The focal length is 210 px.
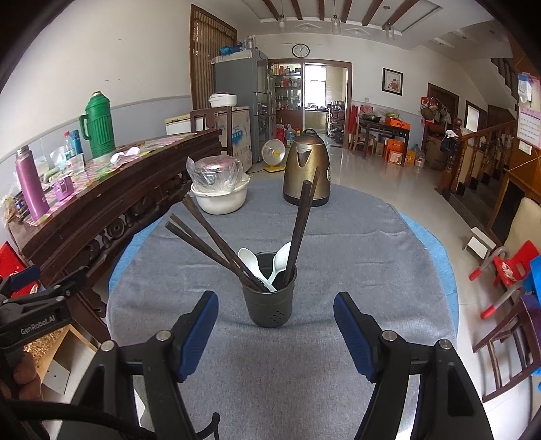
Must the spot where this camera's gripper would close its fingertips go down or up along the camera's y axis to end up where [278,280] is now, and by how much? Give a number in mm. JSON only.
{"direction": "down", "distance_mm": 28}

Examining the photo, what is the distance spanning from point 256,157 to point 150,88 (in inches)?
71.90

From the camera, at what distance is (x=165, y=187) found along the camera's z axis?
0.664 meters

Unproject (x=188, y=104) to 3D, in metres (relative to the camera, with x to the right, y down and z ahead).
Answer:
(-1.040, -1.634, 1.999)

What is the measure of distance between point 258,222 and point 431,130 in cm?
508.7

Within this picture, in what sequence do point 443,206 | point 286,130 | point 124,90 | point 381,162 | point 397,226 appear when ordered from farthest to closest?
point 286,130, point 381,162, point 443,206, point 124,90, point 397,226

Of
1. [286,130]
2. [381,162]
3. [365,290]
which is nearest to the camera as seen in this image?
[365,290]

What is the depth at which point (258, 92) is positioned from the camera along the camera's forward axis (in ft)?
8.102

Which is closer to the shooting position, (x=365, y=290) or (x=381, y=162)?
(x=365, y=290)

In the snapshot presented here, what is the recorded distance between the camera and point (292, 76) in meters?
3.502

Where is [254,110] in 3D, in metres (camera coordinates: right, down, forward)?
(-0.277, -1.800, 2.527)

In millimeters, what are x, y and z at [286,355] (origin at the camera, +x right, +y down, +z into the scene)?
(20, 179, 284)

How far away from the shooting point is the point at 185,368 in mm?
65

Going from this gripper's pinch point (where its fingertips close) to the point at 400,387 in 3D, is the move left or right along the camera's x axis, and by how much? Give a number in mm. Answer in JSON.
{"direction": "right", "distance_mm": 43}

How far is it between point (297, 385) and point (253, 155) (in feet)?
9.670

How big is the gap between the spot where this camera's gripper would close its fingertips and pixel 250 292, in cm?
15.3

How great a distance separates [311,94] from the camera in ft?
12.748

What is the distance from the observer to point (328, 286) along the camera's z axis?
398 millimetres

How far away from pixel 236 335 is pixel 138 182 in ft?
1.742

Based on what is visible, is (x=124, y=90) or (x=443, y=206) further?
(x=443, y=206)

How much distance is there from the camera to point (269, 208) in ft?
2.138

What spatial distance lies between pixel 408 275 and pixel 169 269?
0.551 meters

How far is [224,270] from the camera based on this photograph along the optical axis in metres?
0.433

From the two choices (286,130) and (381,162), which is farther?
(286,130)

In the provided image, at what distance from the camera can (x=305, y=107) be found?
4119 mm

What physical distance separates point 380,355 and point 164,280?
0.445 meters

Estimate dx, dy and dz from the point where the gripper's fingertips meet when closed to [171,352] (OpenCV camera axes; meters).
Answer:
(-0.043, 0.009, -0.061)
